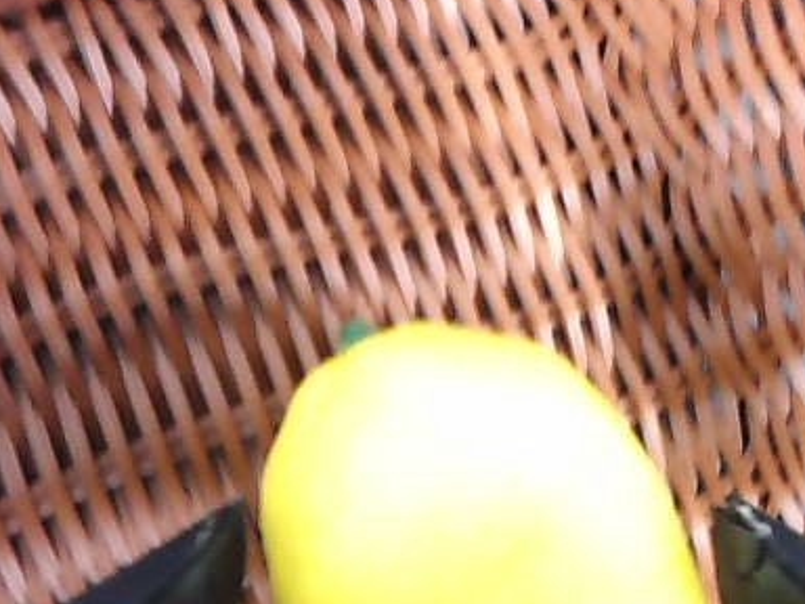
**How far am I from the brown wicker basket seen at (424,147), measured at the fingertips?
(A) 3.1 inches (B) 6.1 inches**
A

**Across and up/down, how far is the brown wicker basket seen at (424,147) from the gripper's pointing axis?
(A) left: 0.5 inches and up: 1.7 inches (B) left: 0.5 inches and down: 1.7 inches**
A

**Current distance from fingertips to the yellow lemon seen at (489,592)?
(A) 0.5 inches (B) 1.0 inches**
A

